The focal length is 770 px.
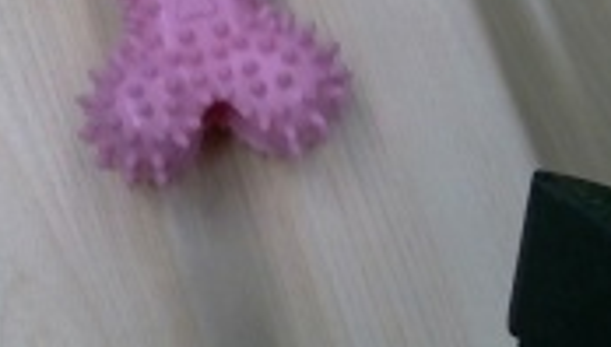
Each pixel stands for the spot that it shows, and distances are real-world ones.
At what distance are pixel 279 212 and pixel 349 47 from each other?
45mm

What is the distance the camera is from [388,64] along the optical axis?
191 mm

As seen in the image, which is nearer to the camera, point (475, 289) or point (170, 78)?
point (170, 78)

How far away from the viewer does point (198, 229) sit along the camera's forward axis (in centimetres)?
17.8

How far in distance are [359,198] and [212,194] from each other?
34 millimetres

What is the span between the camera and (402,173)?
186mm

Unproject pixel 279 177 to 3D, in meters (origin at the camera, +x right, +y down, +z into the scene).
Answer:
(-0.007, 0.001, 0.183)

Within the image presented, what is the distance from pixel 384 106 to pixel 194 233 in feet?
0.179

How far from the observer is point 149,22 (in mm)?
160

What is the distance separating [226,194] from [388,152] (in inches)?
1.55

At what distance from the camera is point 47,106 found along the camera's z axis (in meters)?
0.181

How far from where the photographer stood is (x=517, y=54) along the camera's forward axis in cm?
19.5

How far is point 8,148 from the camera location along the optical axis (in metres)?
0.178

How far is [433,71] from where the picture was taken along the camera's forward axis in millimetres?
192

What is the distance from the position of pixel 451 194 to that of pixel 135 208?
0.074 metres

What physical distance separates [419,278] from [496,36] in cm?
6.2

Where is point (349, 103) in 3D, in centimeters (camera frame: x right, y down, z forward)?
(1.0, -1.7, 18.8)

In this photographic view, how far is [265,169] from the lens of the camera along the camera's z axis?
0.183 metres

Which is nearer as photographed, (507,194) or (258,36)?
(258,36)

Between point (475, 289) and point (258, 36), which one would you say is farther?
point (475, 289)

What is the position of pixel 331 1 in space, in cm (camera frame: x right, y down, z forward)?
(0.6, -4.3, 19.3)
